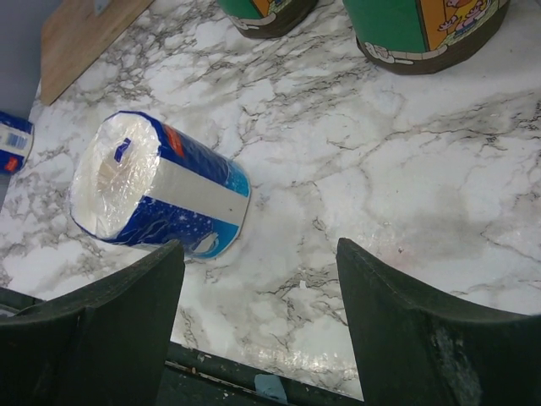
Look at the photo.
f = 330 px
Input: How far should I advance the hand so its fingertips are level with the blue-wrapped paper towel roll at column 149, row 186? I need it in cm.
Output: 7.4
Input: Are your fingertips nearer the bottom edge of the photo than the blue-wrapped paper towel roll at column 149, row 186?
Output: yes
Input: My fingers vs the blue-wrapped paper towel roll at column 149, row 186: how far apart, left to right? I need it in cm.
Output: 7.7 left
